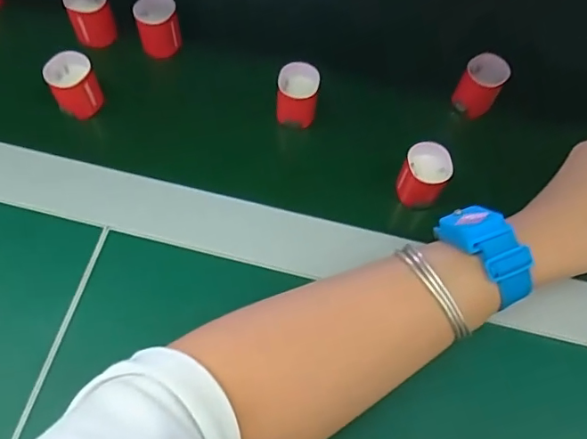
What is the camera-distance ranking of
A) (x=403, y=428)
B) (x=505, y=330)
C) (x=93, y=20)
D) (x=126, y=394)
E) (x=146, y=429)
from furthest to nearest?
(x=93, y=20)
(x=505, y=330)
(x=403, y=428)
(x=126, y=394)
(x=146, y=429)

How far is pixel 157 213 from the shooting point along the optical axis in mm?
334

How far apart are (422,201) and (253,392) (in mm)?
178

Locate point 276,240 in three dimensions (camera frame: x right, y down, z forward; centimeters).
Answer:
(-1.1, 1.4, 33.0)

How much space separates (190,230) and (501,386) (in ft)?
0.686

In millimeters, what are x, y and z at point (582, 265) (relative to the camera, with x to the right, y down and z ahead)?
(171, 27, 309)

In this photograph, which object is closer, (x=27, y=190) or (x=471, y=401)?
(x=471, y=401)

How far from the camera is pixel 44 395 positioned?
28.4cm

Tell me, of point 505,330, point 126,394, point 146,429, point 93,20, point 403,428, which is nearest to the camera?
point 146,429

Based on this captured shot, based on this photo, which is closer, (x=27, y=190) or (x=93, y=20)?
(x=27, y=190)

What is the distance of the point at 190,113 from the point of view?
0.492m

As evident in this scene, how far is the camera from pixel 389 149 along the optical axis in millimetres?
403

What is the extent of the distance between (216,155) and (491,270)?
31.6cm

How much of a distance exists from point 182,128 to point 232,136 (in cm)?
5.0

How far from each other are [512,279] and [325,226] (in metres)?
0.114

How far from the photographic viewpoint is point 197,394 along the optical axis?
21.4cm

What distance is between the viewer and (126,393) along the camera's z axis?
208 millimetres

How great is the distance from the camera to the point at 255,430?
0.762ft

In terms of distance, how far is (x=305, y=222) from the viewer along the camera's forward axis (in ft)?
1.090

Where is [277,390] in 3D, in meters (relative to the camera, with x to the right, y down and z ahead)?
(-0.007, 0.079, 0.240)

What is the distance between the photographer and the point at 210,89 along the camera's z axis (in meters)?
0.495

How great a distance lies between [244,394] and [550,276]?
20.2 centimetres

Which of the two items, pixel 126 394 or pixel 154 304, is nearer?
pixel 126 394
